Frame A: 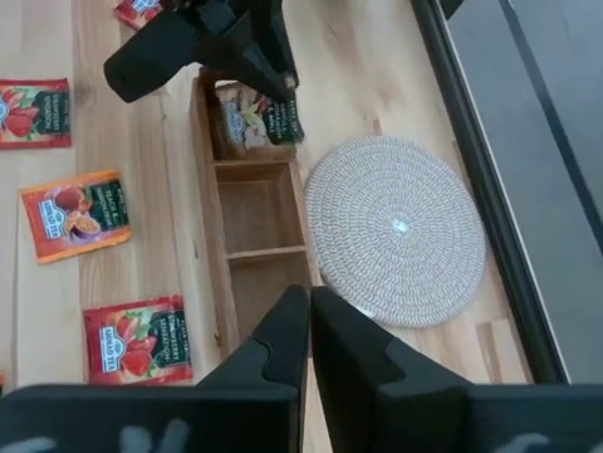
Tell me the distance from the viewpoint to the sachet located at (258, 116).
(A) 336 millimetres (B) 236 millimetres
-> A
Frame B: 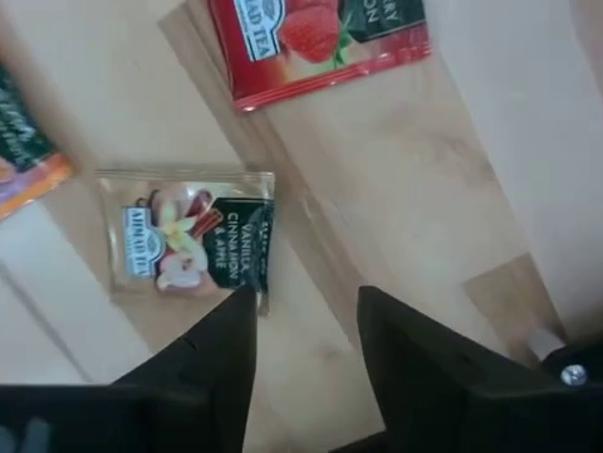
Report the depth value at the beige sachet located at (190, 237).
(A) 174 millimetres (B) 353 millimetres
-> A
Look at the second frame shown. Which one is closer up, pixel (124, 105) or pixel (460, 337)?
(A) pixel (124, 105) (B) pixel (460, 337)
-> B
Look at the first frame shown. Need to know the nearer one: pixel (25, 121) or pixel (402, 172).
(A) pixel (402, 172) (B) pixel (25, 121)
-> B
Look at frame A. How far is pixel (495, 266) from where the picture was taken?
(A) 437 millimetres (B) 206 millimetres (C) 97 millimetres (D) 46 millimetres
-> A
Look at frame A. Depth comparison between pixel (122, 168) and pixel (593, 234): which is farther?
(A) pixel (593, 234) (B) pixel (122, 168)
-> A
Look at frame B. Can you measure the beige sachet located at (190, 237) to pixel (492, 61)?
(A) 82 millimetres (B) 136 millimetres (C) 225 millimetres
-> B
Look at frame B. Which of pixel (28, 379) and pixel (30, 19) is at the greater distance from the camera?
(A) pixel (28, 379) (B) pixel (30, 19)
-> A
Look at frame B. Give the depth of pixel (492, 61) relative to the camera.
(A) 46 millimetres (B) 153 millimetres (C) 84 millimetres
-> B
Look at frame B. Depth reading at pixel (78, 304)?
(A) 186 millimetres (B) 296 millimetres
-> A
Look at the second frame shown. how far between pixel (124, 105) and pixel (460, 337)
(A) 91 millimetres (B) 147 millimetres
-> B
